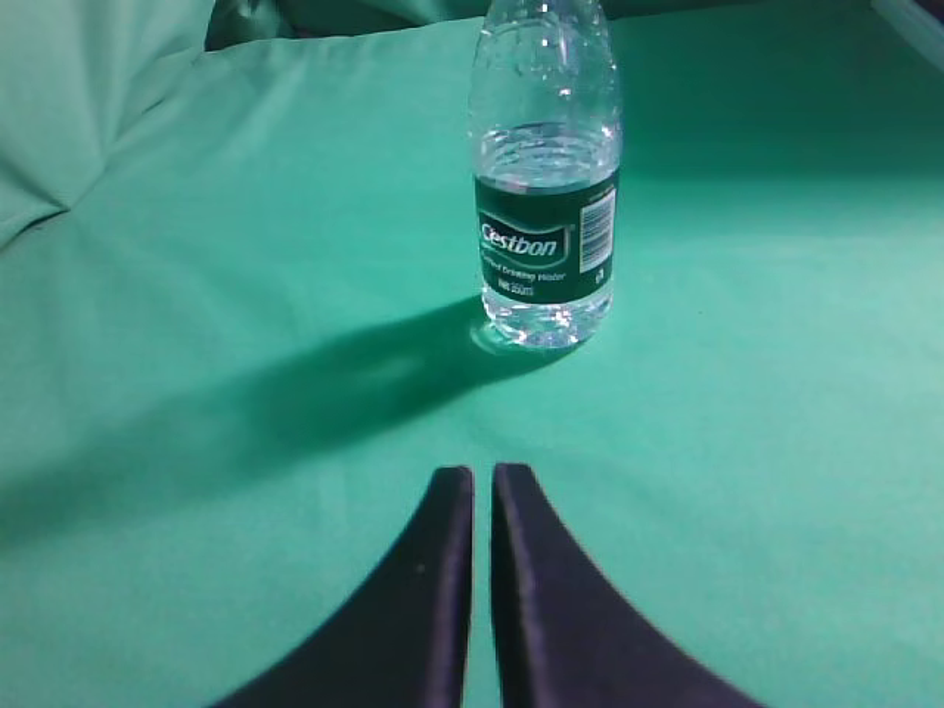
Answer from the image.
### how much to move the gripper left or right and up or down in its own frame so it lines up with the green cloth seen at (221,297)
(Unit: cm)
left: 13.7; down: 5.0

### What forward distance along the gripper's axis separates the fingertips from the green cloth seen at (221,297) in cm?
26.6

